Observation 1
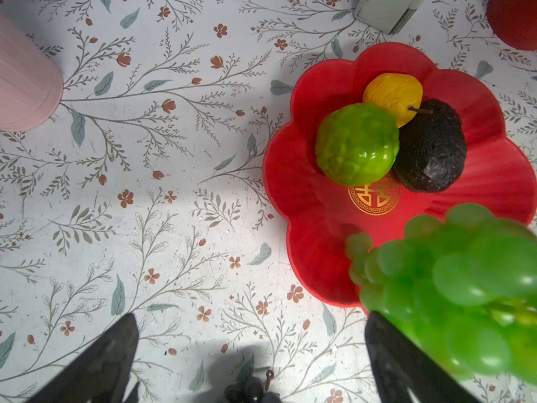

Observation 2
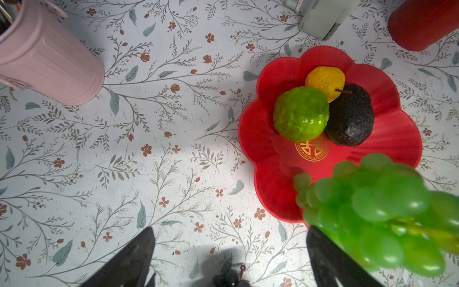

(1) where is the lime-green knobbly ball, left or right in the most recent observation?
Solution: right
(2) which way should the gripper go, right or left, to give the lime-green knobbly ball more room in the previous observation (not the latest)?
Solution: left
